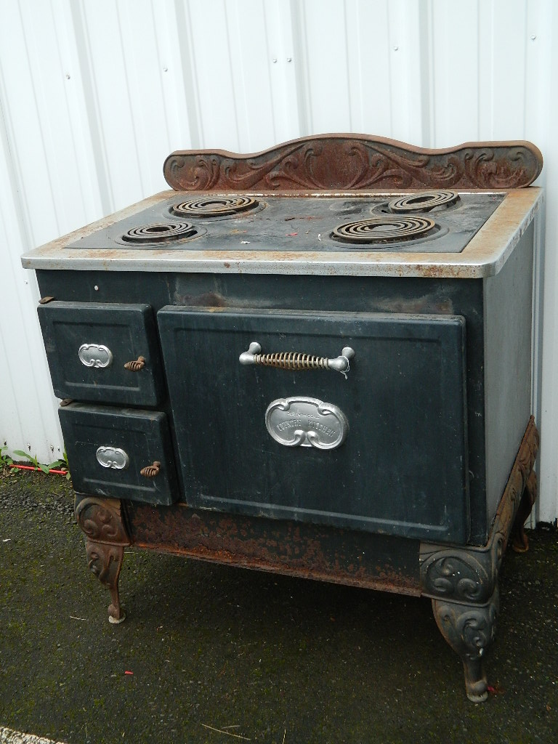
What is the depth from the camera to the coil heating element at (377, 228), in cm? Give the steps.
Edges: (330, 233), (437, 227)
Actual size across the view ≈ 19.9 cm
Size in the image = √((437 − 330)² + (233 − 227)²) = 107 px
Focal length ≈ 880 px
Distance from the camera = focal length × actual size ÷ size in the image = 880 × 19.9 ÷ 107 = 163.7 cm
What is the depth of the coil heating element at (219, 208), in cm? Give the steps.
Edges: (170, 212), (258, 202)
Actual size across the view ≈ 20.0 cm
Size in the image = √((258 − 170)² + (212 − 202)²) = 89 px
Distance from the camera = focal length × actual size ÷ size in the image = 880 × 20.0 ÷ 89 = 197.8 cm
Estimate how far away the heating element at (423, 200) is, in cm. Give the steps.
Edges: (386, 209), (460, 197)
Actual size across the view ≈ 15.3 cm
Size in the image = √((460 − 386)² + (209 − 197)²) = 75 px
Distance from the camera = focal length × actual size ÷ size in the image = 880 × 15.3 ÷ 75 = 179.5 cm
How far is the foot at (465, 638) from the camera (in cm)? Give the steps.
Edges: (462, 604), (479, 703)
Actual size across the view ≈ 20.1 cm
Size in the image = √((479 − 462)² + (703 − 604)²) = 100 px
Distance from the camera = focal length × actual size ÷ size in the image = 880 × 20.1 ÷ 100 = 176.9 cm
